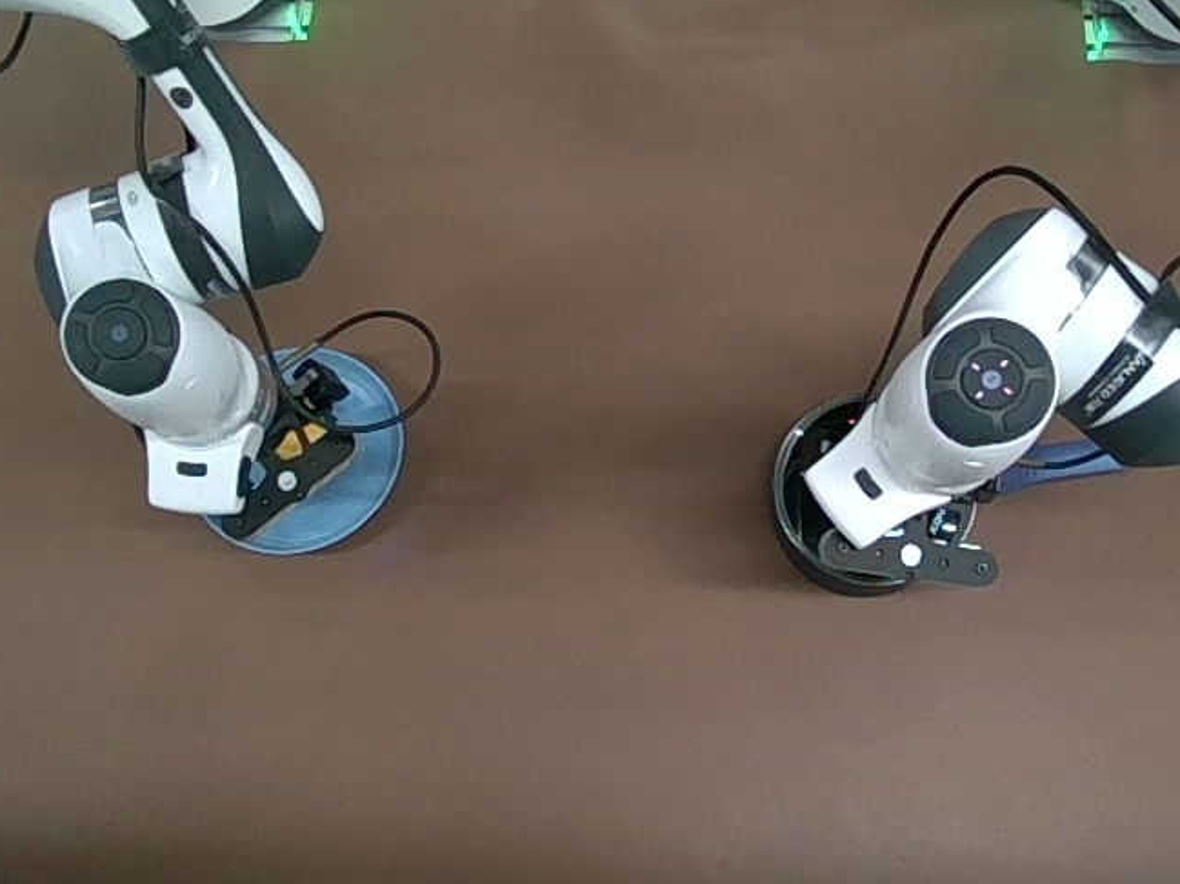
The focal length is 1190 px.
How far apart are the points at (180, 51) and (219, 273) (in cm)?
14.2
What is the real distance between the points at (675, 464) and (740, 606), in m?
0.146
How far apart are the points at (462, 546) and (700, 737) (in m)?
0.274
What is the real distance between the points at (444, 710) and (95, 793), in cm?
29.9
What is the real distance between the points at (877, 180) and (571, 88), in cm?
32.9
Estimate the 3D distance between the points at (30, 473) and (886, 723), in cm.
81.4
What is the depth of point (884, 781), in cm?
101.2
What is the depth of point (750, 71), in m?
1.226
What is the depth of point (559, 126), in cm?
121.9
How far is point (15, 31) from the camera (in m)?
1.260
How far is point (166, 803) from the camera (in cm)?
100.6
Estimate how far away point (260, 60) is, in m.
1.243
